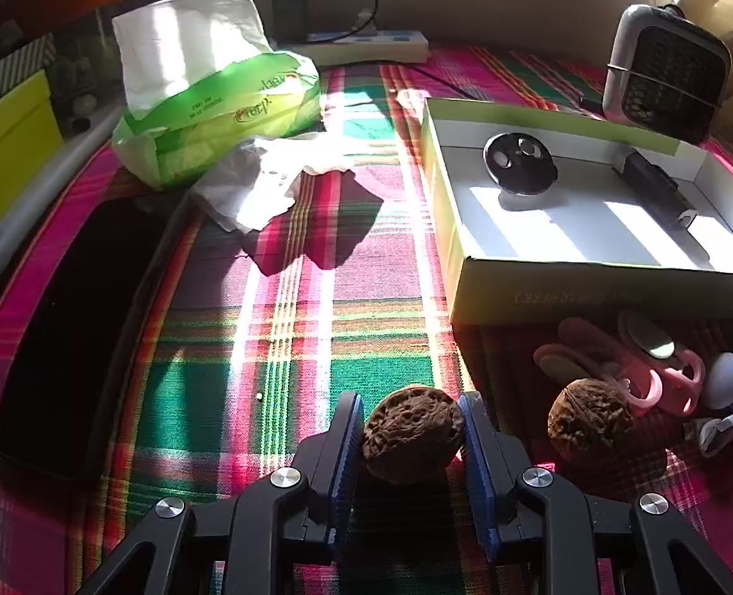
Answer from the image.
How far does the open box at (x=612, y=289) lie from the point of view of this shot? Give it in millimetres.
126 millimeters
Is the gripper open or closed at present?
Closed around an object
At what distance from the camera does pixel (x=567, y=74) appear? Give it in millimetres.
405 millimeters
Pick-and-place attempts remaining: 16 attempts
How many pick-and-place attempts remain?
There are 16 attempts remaining.
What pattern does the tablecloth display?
A multicoloured plaid pattern
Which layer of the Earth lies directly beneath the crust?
The mantle
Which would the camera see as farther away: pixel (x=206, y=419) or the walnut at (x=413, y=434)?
pixel (x=206, y=419)
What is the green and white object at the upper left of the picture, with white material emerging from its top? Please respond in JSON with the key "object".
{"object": "pack of tissues"}
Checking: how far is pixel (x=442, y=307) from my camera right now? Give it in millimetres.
155 millimeters
